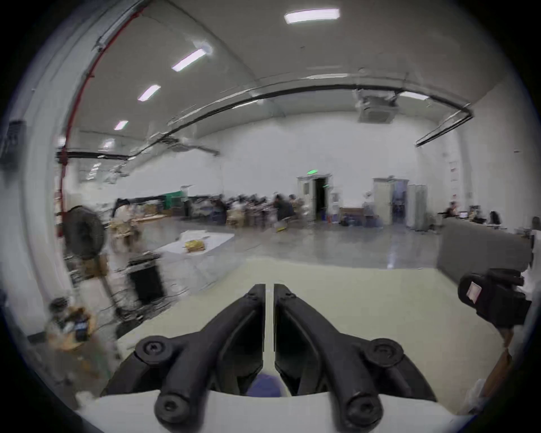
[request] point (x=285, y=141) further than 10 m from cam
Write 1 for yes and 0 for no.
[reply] 0
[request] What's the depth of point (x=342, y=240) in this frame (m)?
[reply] Roughly 4.055 m from the viewpoint.
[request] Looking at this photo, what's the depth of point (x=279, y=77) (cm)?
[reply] It's 406.7 cm away.
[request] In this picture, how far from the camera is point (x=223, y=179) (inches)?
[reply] Somewhere near 342.4 in.
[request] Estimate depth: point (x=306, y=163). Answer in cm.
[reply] Its depth is about 709.1 cm.
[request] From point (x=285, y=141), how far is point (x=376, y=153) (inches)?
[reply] Straight line: 172.4 in.
